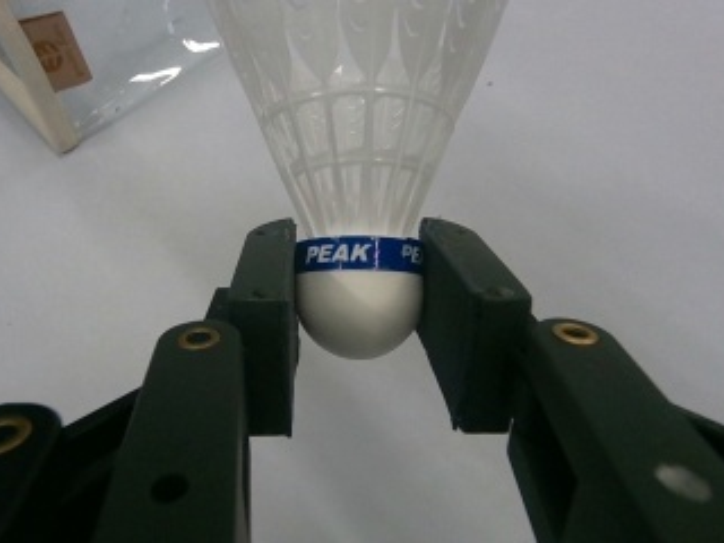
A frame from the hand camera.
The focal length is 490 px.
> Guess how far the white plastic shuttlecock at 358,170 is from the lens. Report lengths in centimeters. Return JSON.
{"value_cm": 10.0}
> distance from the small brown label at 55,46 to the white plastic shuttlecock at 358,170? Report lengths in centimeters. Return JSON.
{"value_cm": 17.3}
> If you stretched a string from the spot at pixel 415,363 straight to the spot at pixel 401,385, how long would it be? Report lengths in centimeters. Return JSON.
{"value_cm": 0.9}
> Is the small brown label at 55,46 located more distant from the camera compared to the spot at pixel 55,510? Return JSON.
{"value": true}
